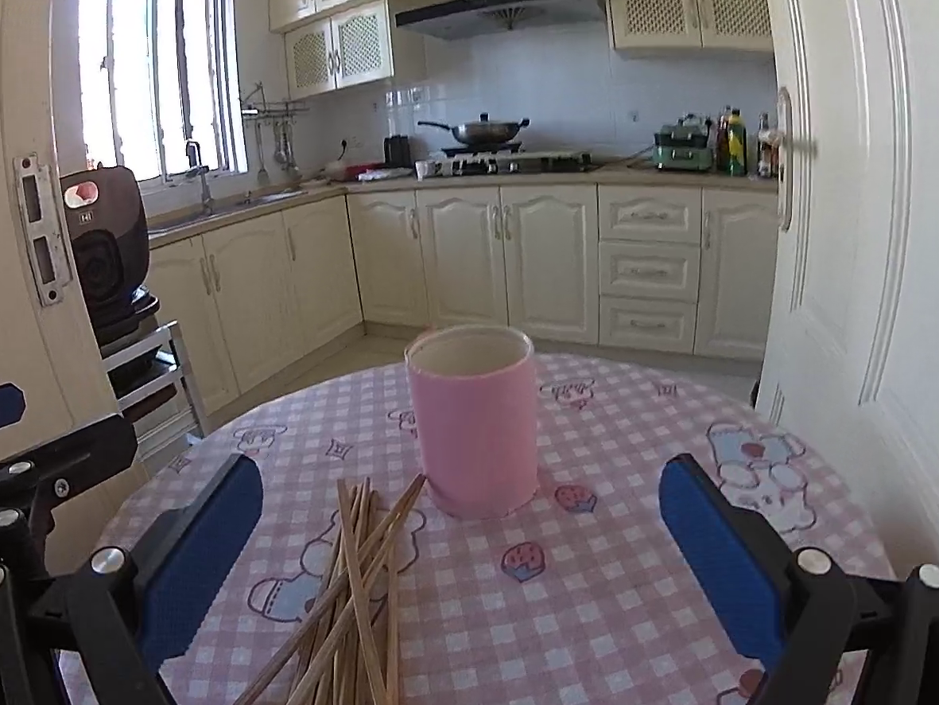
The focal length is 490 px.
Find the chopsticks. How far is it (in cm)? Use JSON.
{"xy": [349, 636], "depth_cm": 21.3}
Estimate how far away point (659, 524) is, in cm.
27.7
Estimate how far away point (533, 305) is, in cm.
206.6
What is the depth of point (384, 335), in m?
2.481
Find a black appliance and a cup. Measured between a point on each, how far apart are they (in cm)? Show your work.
Black appliance: at (104, 247), depth ≈ 72.4 cm
Cup: at (474, 421), depth ≈ 28.0 cm
Difference in the image plane ≈ 68.9 cm
Depth difference = 72.4 - 28.0 = 44.4 cm
Straight-line distance = √(difference in the image plane² + depth difference²) = √(68.9² + 44.4²) = 82.0 cm
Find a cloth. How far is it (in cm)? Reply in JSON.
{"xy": [619, 597], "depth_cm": 23.0}
